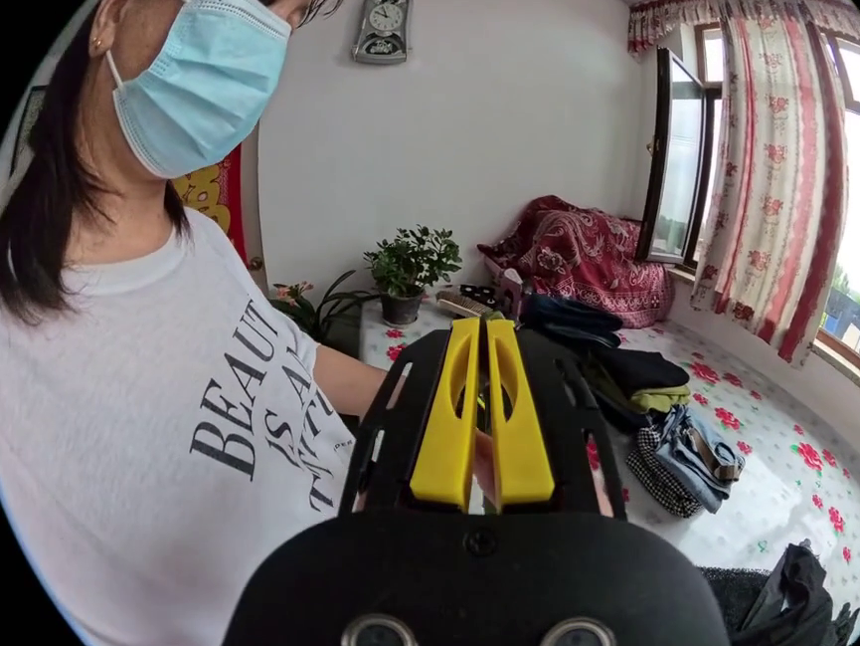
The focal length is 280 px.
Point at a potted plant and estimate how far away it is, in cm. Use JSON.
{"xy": [418, 258], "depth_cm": 121.6}
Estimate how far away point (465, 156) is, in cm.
145.8
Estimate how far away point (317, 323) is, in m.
1.470
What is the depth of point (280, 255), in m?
1.360
